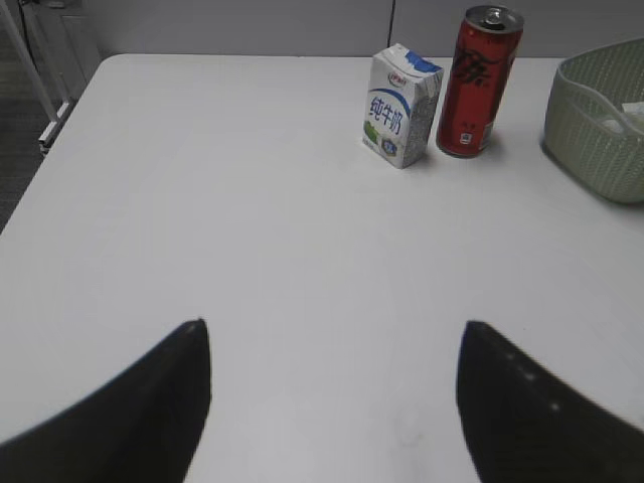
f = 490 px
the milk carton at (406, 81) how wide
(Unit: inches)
2.6 in
